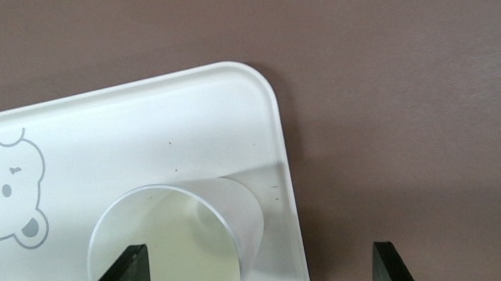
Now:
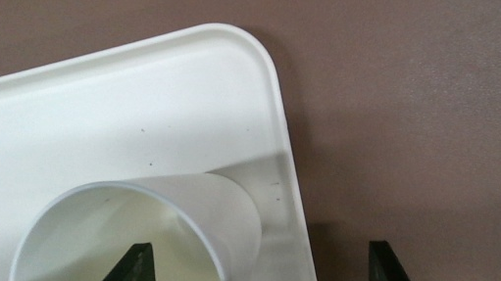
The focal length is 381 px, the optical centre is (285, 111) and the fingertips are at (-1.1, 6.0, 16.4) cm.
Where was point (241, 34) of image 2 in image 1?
[248, 70]
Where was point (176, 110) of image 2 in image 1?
[197, 127]
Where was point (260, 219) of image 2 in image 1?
[263, 216]
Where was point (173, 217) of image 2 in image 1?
[193, 212]
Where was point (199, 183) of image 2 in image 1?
[217, 186]
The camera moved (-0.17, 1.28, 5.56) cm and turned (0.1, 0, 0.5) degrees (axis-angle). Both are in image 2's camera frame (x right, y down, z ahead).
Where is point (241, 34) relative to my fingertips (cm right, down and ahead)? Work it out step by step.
Same point in image 1: (248, 70)
Lens distortion: small
Corrected for the turn = (248, 70) rotated by (-0.1, 0, -0.5) degrees = (248, 71)
Parallax in y = 71 - 34 = 37 px
Pixels from centre = 71 - 111 = -40 px
Depth = (focal length * move down - pixels from centre * move ahead) / parallax = (381 * 1.28 - (-40) * 5.56) / 37 = (487.68 - (-222.4)) / 37 = 710.08 / 37 = 19.2 cm
Right of the camera = (x - centre x) * depth / focal length = (241 - 285) * 19.2 / 381 = -2.2 cm
Down from the camera = (y - centre y) * depth / focal length = (34 - 111) * 19.2 / 381 = -3.9 cm
From the fingertips = (right, down, depth) - fingertips = (-2.2, -3.9, 19.2) - (-1.1, 6.0, 16.4) = (-1.1, -9.9, 2.8) cm
Would the fingertips close on that exact spot? no
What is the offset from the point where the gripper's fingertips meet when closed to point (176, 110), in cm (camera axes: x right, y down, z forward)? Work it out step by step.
Same point in image 1: (197, 127)
Lens distortion: small
Corrected for the turn = (197, 127) rotated by (-0.1, 0, -0.5) degrees = (197, 128)
Parallax in x = 197 - 176 = 21 px
Pixels from centre = 197 - 285 = -88 px
Depth = (focal length * move right - pixels from centre * move ahead) / parallax = (381 * (-0.17) - (-88) * 5.56) / 21 = (-64.77 - (-489.28)) / 21 = 424.51 / 21 = 20.2 cm
Right of the camera = (x - centre x) * depth / focal length = (176 - 285) * 20.2 / 381 = -5.8 cm
Down from the camera = (y - centre y) * depth / focal length = (110 - 111) * 20.2 / 381 = -0.1 cm
From the fingertips = (right, down, depth) - fingertips = (-5.8, -0.1, 20.2) - (-1.1, 6.0, 16.4) = (-4.7, -6.1, 3.8) cm
Would the fingertips close on that exact spot? no
